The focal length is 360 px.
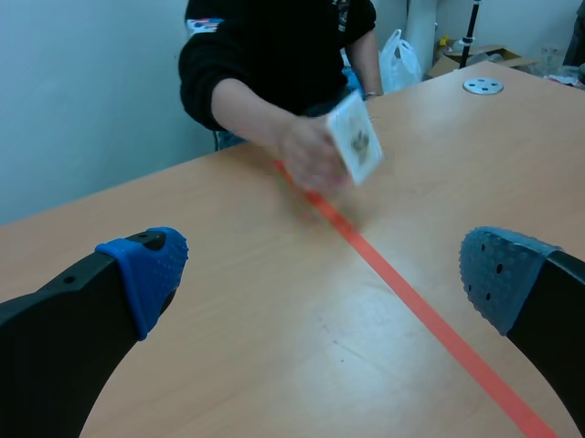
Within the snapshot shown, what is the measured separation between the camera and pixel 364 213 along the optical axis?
1.616 feet

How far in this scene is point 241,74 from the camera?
587mm

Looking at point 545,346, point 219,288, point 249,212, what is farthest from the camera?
point 249,212

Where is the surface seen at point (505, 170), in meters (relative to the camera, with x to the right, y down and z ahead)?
(0.312, -0.083, 0.532)

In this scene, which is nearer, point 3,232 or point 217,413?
point 217,413

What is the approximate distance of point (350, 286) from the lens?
0.407 metres

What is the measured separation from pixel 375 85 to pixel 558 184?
54.4cm

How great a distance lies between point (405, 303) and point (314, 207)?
0.192 meters

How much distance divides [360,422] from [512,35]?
110.93 inches

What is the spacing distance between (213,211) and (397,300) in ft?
0.948

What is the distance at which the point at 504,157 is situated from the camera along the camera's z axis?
554mm

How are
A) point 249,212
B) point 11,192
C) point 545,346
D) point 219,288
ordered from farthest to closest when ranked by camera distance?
point 11,192, point 249,212, point 219,288, point 545,346

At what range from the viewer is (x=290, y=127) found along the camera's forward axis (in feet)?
1.547

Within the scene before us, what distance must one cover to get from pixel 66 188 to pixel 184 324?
0.751m

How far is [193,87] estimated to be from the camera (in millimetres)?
576

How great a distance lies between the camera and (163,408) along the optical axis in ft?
1.074

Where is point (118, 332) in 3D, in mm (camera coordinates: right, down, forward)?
(-42, 25, 85)

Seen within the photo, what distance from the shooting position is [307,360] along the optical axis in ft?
1.141

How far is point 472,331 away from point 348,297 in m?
0.127

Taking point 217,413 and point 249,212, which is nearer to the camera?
point 217,413

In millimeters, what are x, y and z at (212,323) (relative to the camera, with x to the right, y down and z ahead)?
(-90, 106, 389)

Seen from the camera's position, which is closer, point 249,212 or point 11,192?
point 249,212

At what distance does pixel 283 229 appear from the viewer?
0.486 meters
